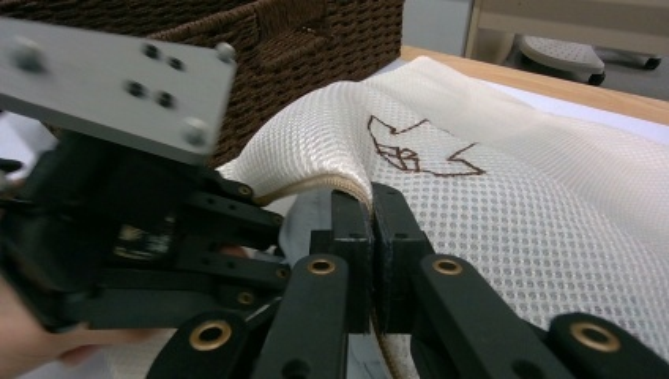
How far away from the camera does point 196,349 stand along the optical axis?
6.2cm

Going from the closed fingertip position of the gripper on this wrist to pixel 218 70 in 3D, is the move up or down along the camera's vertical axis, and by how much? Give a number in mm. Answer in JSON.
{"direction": "up", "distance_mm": 39}

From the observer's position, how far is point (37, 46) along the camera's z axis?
0.062 metres

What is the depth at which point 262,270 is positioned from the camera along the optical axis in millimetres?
141

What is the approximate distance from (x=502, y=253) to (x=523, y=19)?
1397 millimetres

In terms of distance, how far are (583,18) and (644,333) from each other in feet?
4.487

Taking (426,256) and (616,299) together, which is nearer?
(426,256)

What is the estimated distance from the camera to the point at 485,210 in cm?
15.3

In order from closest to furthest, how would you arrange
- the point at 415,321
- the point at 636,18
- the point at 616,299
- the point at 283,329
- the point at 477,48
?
the point at 283,329, the point at 415,321, the point at 616,299, the point at 636,18, the point at 477,48

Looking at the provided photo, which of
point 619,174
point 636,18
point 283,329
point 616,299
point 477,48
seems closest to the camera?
point 283,329

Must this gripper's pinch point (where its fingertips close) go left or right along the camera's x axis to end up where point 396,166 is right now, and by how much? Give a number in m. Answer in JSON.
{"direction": "right", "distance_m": 0.023}

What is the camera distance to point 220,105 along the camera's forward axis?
8.4cm

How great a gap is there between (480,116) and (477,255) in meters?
0.215

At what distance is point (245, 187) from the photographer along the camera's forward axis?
17.4cm

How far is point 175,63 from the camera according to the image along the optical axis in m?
0.086

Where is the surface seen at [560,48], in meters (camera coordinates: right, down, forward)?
(1.057, -0.657, 1.584)

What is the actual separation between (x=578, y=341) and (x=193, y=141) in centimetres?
8.4

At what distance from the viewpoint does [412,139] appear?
0.195 m

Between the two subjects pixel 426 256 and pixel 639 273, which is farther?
pixel 639 273

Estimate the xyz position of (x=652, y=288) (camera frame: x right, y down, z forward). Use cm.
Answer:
(13.3, 4.1, 14.2)

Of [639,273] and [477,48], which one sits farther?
[477,48]

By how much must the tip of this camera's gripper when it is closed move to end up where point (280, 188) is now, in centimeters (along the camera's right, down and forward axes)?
(-3.2, -0.7, 3.9)

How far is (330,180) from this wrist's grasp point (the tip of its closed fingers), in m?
0.019

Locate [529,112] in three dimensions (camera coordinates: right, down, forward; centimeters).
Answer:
(18.4, -7.2, 32.0)

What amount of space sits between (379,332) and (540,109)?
325 millimetres

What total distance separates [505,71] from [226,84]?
1.463 feet

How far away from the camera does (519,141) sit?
293 millimetres
